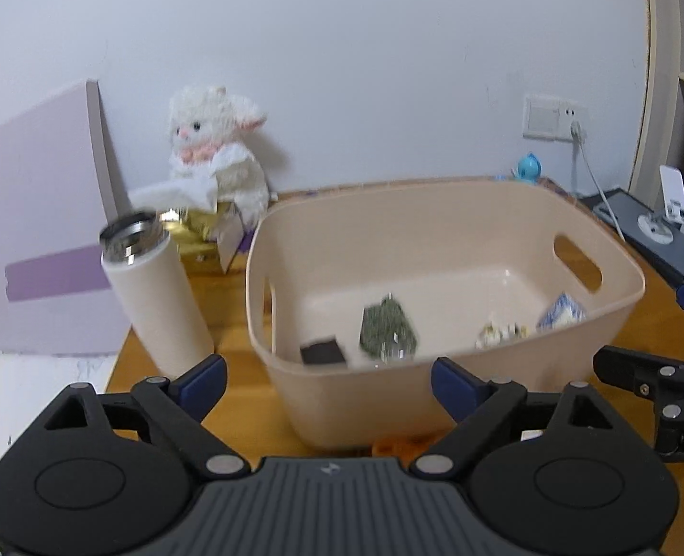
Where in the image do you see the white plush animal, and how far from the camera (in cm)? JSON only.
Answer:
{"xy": [215, 150], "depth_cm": 45.7}

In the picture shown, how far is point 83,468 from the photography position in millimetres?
47

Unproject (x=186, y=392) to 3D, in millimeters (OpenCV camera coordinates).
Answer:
(-51, 37, 104)

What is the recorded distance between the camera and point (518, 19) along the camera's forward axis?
0.455m

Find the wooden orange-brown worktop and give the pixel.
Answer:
(655, 316)

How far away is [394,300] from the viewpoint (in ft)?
1.117

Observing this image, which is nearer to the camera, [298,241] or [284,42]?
[298,241]

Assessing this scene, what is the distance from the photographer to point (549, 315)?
30.2 cm

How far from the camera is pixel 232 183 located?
18.41 inches

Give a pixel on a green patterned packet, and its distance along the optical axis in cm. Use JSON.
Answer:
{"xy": [387, 328], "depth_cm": 31.1}

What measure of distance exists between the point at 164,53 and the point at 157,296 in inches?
17.69

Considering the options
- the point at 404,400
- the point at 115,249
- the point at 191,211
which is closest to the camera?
the point at 404,400

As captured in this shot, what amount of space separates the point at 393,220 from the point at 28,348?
886 millimetres

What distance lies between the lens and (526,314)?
0.340 m

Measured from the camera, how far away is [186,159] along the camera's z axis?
1.500 ft

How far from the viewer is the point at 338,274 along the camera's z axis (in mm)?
368

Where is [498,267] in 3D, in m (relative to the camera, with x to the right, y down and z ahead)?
(0.182, -0.012, 0.387)

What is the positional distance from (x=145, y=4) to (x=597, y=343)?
72.1cm

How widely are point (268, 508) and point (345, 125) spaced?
0.596 m

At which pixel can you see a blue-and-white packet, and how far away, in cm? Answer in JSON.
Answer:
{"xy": [562, 310], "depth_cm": 28.6}

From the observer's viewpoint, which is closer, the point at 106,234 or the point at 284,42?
the point at 106,234
